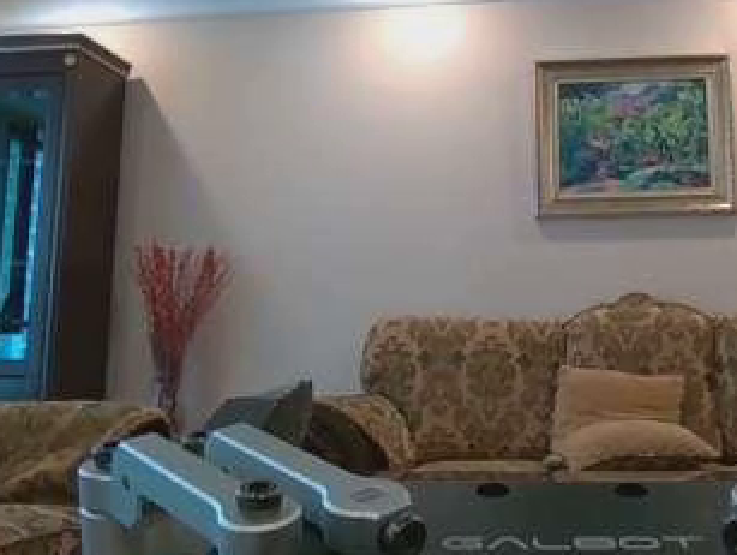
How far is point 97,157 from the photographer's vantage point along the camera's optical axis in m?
4.13

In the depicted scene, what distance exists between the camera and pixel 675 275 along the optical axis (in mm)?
3680

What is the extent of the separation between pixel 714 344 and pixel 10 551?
2.40 meters

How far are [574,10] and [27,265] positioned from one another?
8.150 ft

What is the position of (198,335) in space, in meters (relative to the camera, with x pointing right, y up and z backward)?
(-0.696, -0.235, -4.135)

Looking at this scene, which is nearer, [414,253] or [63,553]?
[63,553]

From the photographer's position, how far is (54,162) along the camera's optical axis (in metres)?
3.92

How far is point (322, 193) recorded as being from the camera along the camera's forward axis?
408.4cm

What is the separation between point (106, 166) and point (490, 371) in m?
1.90

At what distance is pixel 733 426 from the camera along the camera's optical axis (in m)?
3.24

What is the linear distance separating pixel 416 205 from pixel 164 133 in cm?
119.1

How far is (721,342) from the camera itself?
11.007ft

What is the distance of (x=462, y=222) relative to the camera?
3.92 metres

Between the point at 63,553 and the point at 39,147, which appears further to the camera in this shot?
the point at 39,147

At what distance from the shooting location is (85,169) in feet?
13.30

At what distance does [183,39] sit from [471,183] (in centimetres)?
149.2

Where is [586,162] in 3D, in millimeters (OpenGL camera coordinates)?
(904, 472, -3812)

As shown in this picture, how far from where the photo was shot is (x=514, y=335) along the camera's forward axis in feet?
11.60

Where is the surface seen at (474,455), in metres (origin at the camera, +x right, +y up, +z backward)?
(0.384, -0.627, -3.403)

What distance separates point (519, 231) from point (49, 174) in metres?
1.89

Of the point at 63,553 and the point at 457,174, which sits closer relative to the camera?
the point at 63,553
